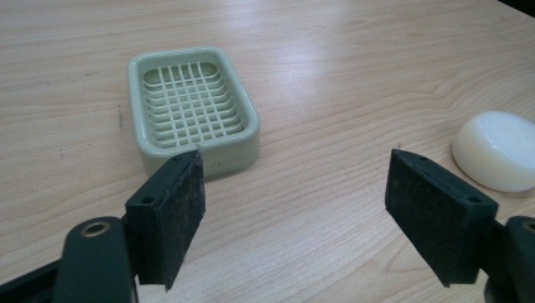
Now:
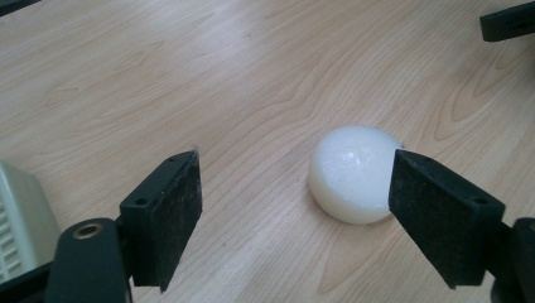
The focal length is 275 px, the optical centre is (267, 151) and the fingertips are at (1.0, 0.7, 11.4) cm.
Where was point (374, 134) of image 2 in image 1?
[526, 123]
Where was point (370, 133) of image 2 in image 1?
[522, 122]
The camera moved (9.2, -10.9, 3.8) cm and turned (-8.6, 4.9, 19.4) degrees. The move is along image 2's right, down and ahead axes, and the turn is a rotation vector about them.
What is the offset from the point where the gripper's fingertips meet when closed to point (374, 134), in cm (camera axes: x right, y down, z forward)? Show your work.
In image 1: (526, 123)
Lens distortion: small
Without the rotation = (526, 123) rotated by (8.6, -4.9, -19.4) degrees = (467, 5)
Disparity in y = 5 − 134 = -129 px
Pixels from centre = 5 − 151 = -146 px
Depth = (focal length × move down − pixels from centre × move ahead) ÷ disparity = (275 × (-10.9) − (-146) × 3.8) ÷ (-129) = (-2997.5 − (-554.8)) ÷ (-129) = -2442.7 ÷ (-129) = 18.9 cm
Right of the camera = (x − centre x) × depth ÷ focal length = (374 − 267) × 18.9 ÷ 275 = 7.4 cm
Down from the camera = (y − centre y) × depth ÷ focal length = (134 − 151) × 18.9 ÷ 275 = -1.2 cm
From the fingertips = (right, down, depth) − fingertips = (7.4, -1.2, 18.9) − (1.0, 0.7, 11.4) = (6.4, -1.9, 7.5) cm
Between the fingers? no
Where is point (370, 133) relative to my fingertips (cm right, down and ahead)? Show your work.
In image 1: (522, 122)
Lens distortion: small
Without the rotation = (522, 122) rotated by (8.6, -4.9, -19.4) degrees = (463, 5)
Disparity in y = 5 − 133 = -128 px
Pixels from centre = 5 − 151 = -146 px
Depth = (focal length × move down − pixels from centre × move ahead) ÷ disparity = (275 × (-10.9) − (-146) × 3.8) ÷ (-128) = (-2997.5 − (-554.8)) ÷ (-128) = -2442.7 ÷ (-128) = 19.1 cm
Right of the camera = (x − centre x) × depth ÷ focal length = (370 − 267) × 19.1 ÷ 275 = 7.2 cm
Down from the camera = (y − centre y) × depth ÷ focal length = (133 − 151) × 19.1 ÷ 275 = -1.3 cm
From the fingertips = (right, down, depth) − fingertips = (7.2, -1.3, 19.1) − (1.0, 0.7, 11.4) = (6.2, -2.0, 7.7) cm
Between the fingers? no
